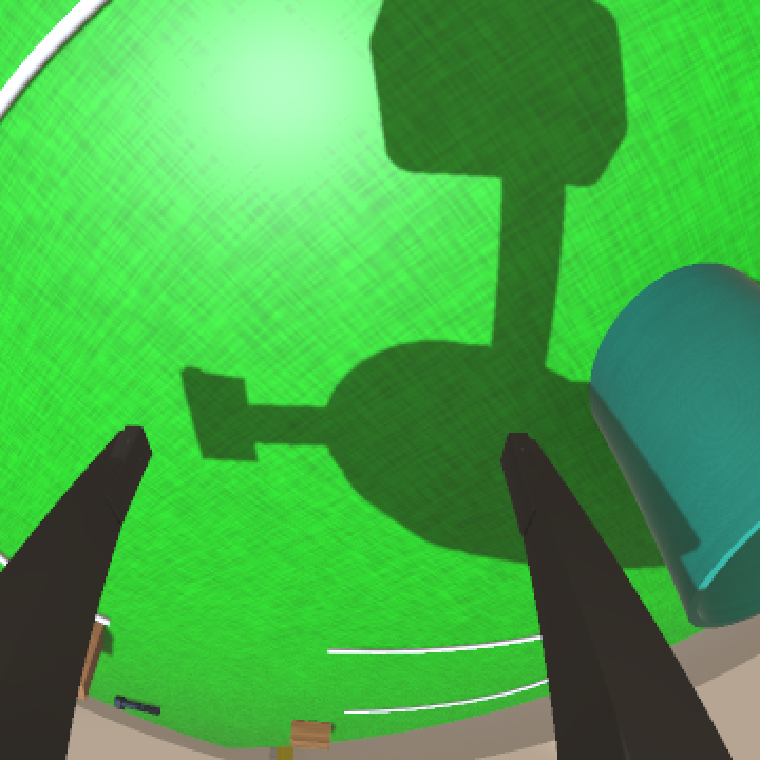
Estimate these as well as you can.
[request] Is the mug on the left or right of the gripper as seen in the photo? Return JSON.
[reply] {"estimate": "right"}
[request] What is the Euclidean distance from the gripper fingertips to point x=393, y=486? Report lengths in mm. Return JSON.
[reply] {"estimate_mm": 66}
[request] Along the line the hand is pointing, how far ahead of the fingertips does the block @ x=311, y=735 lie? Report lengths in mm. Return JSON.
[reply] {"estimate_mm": 9}
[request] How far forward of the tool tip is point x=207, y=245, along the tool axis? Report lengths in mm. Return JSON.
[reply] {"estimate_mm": 36}
